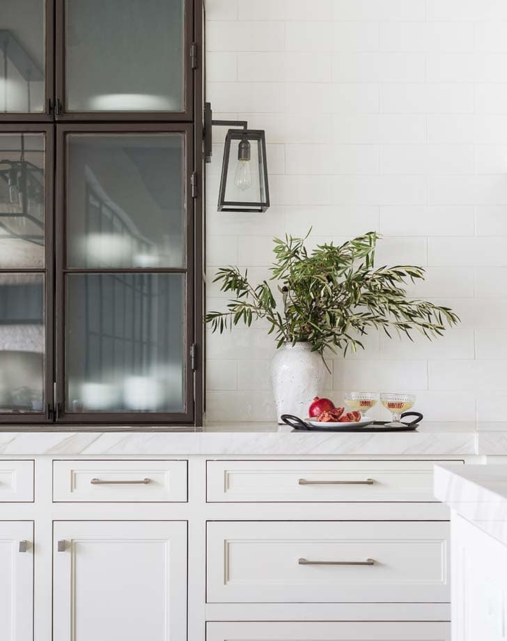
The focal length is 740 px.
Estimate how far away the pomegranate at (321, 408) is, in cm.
245.3
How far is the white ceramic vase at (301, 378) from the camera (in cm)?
261.5
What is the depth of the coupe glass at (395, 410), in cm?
251.8
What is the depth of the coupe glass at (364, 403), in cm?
254.1
